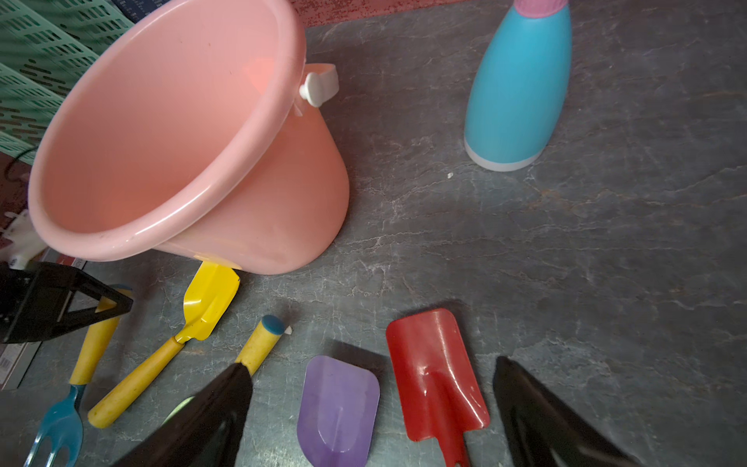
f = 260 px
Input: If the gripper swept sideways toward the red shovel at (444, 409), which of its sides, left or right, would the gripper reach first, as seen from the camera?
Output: Left.
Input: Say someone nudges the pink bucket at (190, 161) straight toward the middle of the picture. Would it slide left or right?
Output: Right.
